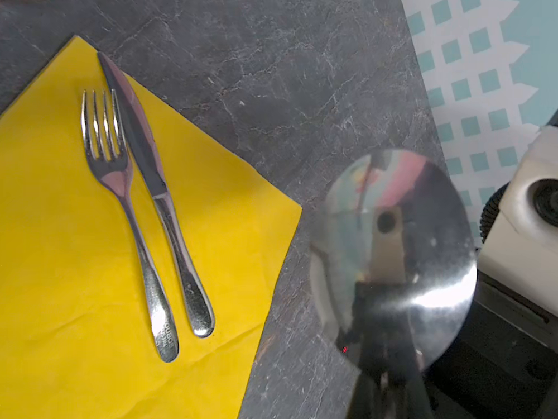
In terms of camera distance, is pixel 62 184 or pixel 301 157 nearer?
pixel 62 184

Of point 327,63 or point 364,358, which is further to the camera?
point 327,63

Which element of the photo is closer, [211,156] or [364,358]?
[364,358]

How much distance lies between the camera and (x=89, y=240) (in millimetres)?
265

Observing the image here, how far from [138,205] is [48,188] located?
0.05 metres

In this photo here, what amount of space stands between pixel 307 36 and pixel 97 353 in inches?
12.28

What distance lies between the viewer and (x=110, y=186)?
27.2 centimetres

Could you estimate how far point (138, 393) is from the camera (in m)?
0.27

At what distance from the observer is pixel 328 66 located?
41.3cm

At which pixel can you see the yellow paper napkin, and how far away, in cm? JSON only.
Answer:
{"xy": [18, 291], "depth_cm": 24.5}

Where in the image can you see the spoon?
[392, 256]

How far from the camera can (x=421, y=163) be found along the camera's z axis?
0.229ft

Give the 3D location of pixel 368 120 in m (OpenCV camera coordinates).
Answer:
(0.111, -0.103, 0.447)

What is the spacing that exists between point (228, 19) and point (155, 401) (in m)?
0.27

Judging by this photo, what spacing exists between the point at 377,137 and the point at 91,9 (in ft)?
0.99

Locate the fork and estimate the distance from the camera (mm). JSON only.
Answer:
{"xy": [123, 205], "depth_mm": 275}

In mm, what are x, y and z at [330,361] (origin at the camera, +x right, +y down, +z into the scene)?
(54, 137, 374)

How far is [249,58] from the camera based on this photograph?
1.142 ft

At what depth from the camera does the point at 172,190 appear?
296mm

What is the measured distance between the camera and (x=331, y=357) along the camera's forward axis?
1.233 feet
